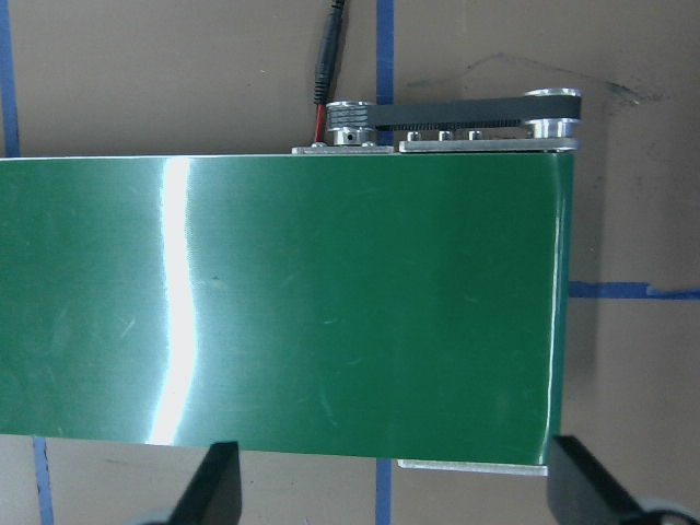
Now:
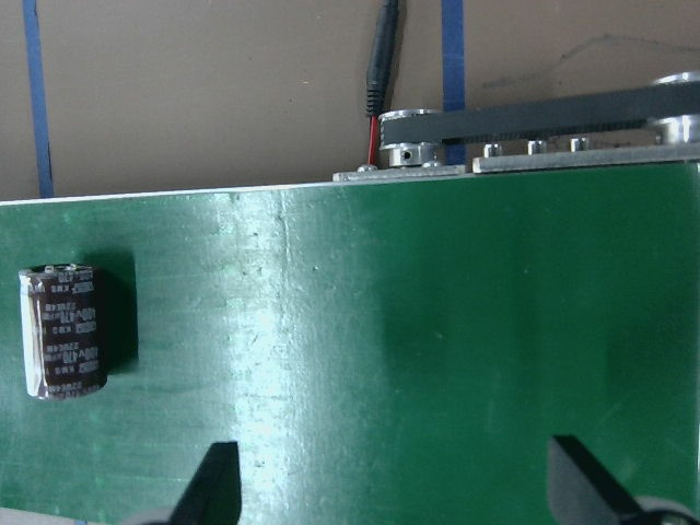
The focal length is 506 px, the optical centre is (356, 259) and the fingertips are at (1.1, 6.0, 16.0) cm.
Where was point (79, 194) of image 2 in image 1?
[48, 154]
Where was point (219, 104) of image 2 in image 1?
[184, 83]
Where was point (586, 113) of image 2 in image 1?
[481, 112]
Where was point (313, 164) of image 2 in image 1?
[268, 139]
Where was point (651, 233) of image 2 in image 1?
[520, 202]
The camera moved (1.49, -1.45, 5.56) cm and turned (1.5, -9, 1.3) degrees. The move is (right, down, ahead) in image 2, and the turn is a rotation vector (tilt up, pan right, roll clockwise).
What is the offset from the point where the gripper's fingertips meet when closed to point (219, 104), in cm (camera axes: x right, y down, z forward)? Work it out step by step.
In image 1: (184, 83)
Lens distortion: small
Without the rotation = (184, 83) rotated by (-1.5, 9, -1.3) degrees = (266, 107)
Shift in x = 266 - 219 = 47 px
Pixels from centre = 266 - 356 = -90 px
Depth = (focal length * move right - pixels from centre * move ahead) / shift = (506 * 1.49 - (-90) * 5.56) / 47 = (753.94 - (-500.4)) / 47 = 1254.34 / 47 = 26.7 cm
Right of the camera = (x - centre x) * depth / focal length = (219 - 356) * 26.7 / 506 = -7.2 cm
Down from the camera = (y - centre y) * depth / focal length = (104 - 259) * 26.7 / 506 = -8.2 cm
Offset = (right, down, depth) - fingertips = (-7.2, -8.2, 26.7) - (1.1, 6.0, 16.0) = (-8.3, -14.2, 10.7) cm
Between the fingers? no
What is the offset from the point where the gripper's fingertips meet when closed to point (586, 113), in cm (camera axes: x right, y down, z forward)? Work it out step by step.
In image 1: (481, 112)
Lens distortion: small, but the parallax is too slight for a reliable depth
Depth: about 17.0 cm
Right of the camera = (x - centre x) * depth / focal length = (586 - 356) * 17.0 / 506 = 7.7 cm
Down from the camera = (y - centre y) * depth / focal length = (113 - 259) * 17.0 / 506 = -4.9 cm
Offset = (right, down, depth) - fingertips = (7.7, -4.9, 17.0) - (1.1, 6.0, 16.0) = (6.6, -10.9, 1.0) cm
Between the fingers? no
